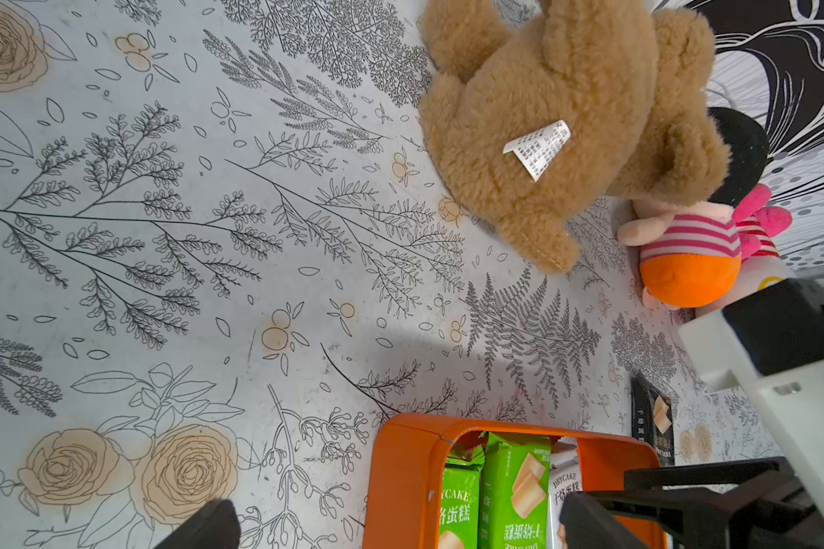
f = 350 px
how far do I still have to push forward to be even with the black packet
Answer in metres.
approx. 0.190m
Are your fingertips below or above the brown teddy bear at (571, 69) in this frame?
below
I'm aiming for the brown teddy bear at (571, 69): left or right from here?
right
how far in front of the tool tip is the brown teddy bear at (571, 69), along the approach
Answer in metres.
approx. 0.141m
